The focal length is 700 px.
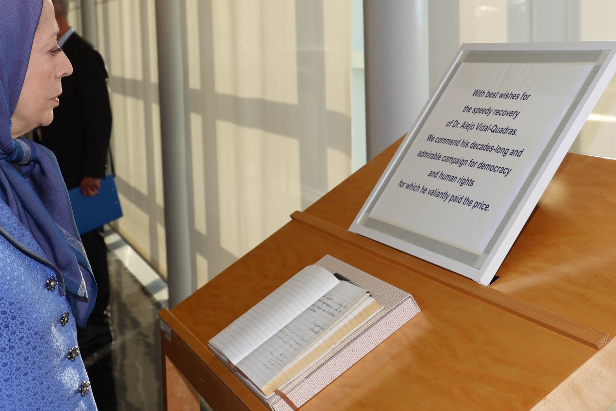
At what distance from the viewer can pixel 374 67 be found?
191 cm

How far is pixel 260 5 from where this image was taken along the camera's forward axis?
2.70 meters

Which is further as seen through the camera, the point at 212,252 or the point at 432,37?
the point at 212,252

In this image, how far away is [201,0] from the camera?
10.5ft

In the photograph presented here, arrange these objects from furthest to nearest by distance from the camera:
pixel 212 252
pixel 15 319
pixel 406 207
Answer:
pixel 212 252 > pixel 406 207 > pixel 15 319

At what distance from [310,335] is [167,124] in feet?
9.17

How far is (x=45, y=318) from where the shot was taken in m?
1.06

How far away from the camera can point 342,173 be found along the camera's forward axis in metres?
2.37

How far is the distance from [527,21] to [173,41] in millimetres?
2267

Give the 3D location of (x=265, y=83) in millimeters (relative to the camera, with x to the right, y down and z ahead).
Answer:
(-169, -483, 2757)

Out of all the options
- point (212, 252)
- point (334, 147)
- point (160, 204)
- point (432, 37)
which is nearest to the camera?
point (432, 37)

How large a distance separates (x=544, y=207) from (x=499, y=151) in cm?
14

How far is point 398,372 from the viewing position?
38.1 inches

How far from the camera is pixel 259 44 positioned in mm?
2753

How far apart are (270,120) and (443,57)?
103cm

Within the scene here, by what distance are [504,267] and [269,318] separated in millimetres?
378

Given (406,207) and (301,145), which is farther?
(301,145)

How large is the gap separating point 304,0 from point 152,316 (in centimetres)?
219

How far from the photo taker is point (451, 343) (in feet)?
3.19

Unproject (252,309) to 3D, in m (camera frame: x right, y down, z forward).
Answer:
(-0.10, 0.18, 1.21)

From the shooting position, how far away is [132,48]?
455 centimetres

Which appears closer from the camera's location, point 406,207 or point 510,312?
point 510,312

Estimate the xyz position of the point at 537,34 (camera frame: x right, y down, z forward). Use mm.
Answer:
(525, -391, 1607)
